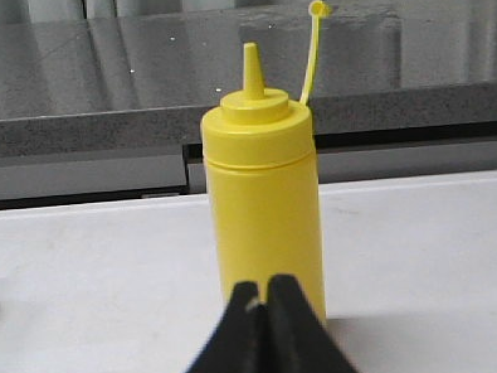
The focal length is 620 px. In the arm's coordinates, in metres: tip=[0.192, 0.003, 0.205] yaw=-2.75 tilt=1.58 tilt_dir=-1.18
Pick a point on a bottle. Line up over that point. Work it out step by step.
Bottle: at (258, 195)
Spot straight below the gripper: below the picture
Offset right in the picture: about -0.013 m
Offset up in the picture: about 0.196 m
Picture right, in the arm's axes = (cos(yaw), sin(yaw)) = (cos(-2.75), sin(-2.75)) = (-0.924, -0.382)
Picture up, in the arm's axes = (-sin(yaw), cos(yaw)) = (0.382, -0.924)
Move = offset right * picture right + offset up * picture up = -0.013 * (-0.924, -0.382) + 0.196 * (0.382, -0.924) = (0.087, -0.176) m
Goal = tip + move = (0.192, 0.003) + (0.087, -0.176) = (0.279, -0.173) m
Distance to move = sqrt(0.087^2 + (-0.176)^2) = 0.196 m
Already lined up (within 0.02 m)? 0.196 >= 0.02, so no
